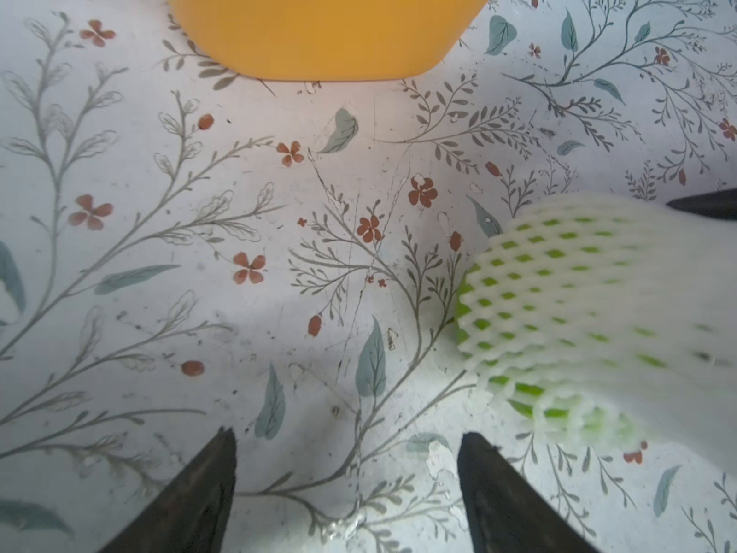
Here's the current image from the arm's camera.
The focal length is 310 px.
the point at (65, 377) camera distance = 10.2 centimetres
the point at (435, 316) to the point at (548, 364) straight line = 5.2 centimetres
camera-to-point at (58, 200) distance = 11.0 centimetres
less depth (the point at (241, 532) vs the point at (411, 224)) = the point at (241, 532)
